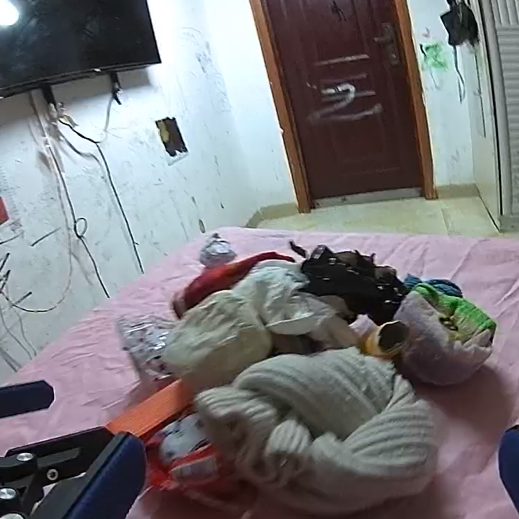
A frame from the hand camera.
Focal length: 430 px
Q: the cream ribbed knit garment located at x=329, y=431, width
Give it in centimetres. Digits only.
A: 7.9
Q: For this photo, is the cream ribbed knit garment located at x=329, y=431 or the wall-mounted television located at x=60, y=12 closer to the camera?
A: cream ribbed knit garment
